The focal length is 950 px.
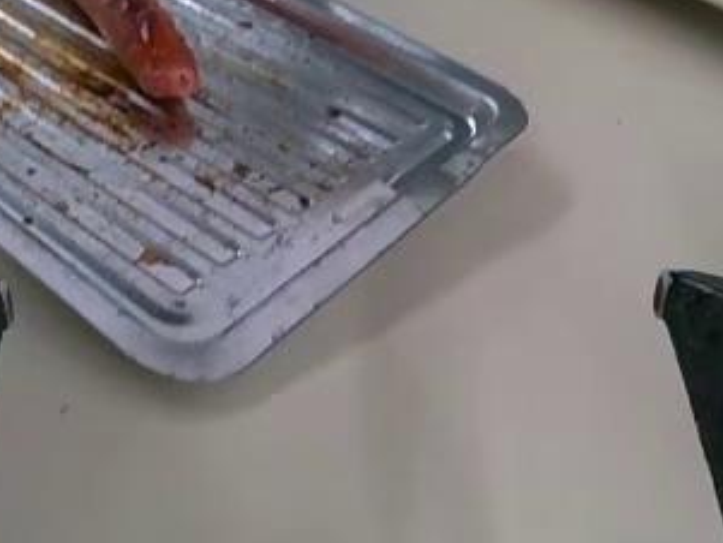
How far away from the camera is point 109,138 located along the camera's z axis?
0.753 feet

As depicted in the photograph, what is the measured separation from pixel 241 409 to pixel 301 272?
4.0cm

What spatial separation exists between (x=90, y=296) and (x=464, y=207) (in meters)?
0.104

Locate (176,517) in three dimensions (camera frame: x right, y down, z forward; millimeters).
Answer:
(-30, 39, 151)

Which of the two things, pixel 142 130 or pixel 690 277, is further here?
pixel 142 130

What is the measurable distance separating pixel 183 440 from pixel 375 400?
0.131ft

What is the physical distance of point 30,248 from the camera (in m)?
0.182

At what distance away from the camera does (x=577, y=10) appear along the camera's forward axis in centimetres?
39.7

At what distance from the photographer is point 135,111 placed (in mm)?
241

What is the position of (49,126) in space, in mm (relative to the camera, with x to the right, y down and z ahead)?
(-77, -36, 227)

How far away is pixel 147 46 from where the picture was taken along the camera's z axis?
0.241 m

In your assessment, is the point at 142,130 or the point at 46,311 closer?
the point at 46,311

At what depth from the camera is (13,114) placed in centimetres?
22.7

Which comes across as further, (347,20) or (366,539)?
(347,20)

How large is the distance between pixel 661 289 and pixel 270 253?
0.112 metres

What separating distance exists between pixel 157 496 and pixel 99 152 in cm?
10.1

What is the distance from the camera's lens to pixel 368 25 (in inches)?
11.43

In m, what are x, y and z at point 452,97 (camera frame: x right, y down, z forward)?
(0.026, -0.051, 0.277)

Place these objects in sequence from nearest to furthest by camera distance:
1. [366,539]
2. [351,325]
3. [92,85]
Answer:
1. [366,539]
2. [351,325]
3. [92,85]

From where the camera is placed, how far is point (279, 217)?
21.7cm

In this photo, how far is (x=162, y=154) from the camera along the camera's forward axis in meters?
0.229

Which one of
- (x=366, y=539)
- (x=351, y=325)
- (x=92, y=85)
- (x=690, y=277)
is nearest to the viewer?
(x=690, y=277)
